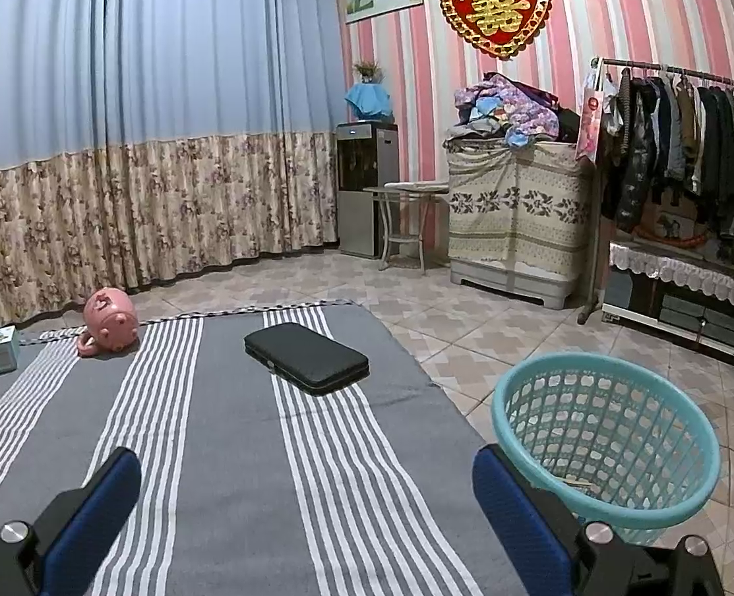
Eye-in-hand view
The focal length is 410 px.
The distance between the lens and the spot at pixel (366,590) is 18.5cm.
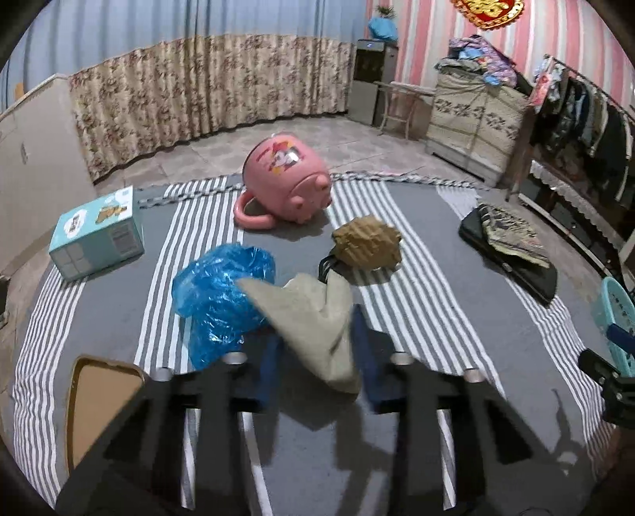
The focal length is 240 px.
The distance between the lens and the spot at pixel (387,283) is 19.8cm.
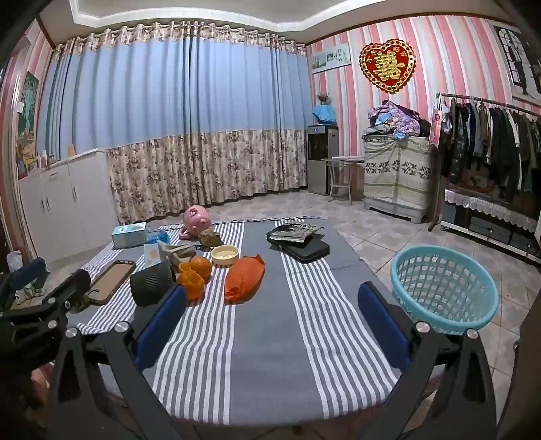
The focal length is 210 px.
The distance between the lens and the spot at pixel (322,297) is 30.4cm.
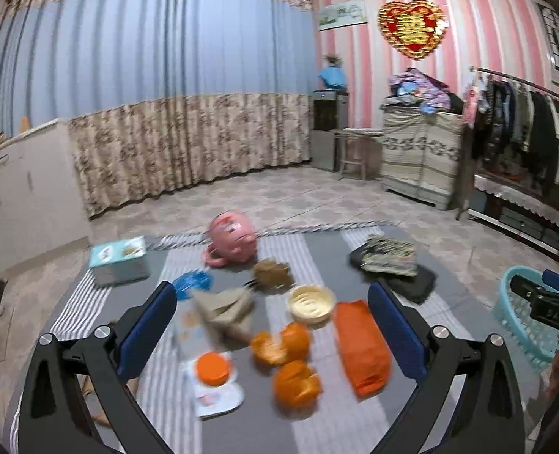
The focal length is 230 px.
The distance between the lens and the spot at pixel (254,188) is 227.2cm.
